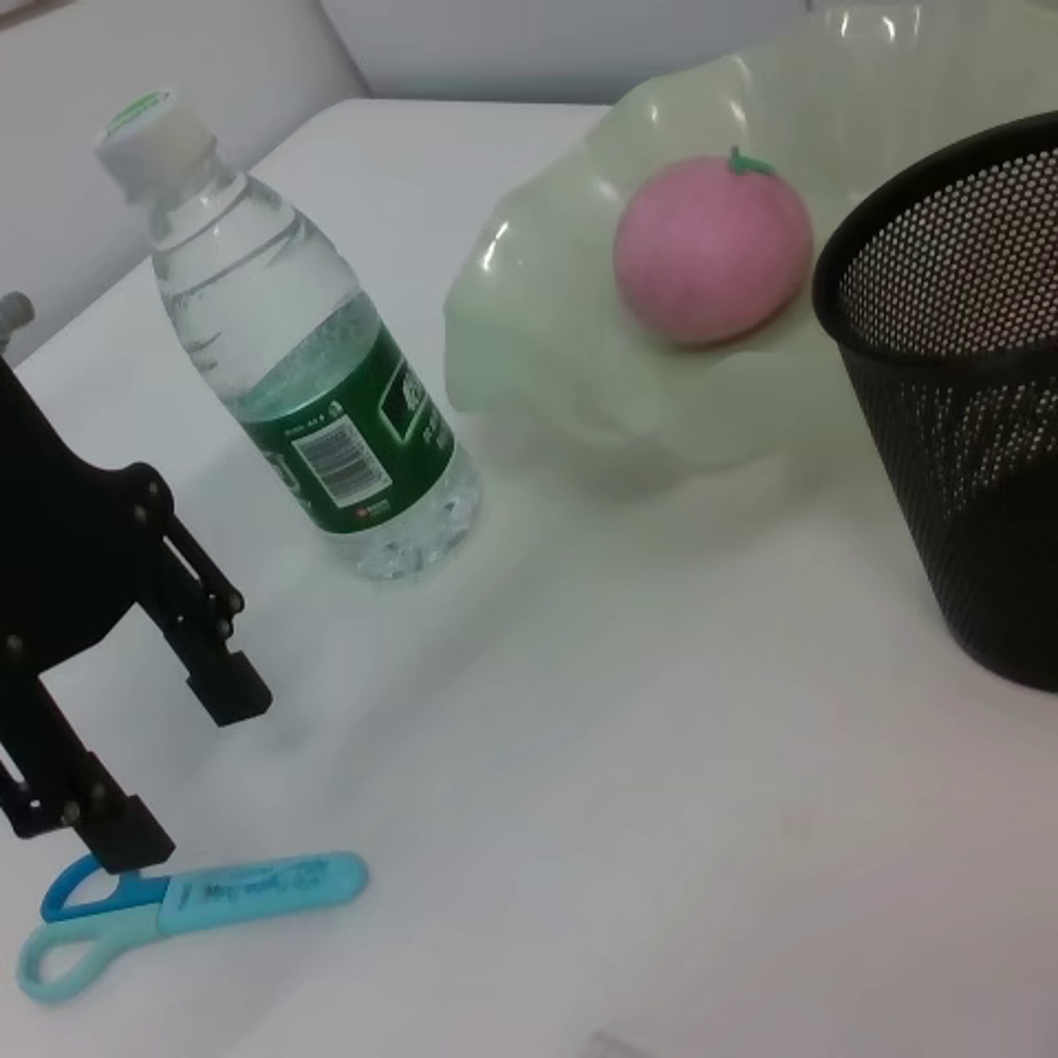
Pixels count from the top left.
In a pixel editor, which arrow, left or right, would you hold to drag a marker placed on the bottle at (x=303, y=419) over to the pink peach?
Right
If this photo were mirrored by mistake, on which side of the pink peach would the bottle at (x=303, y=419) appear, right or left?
Right
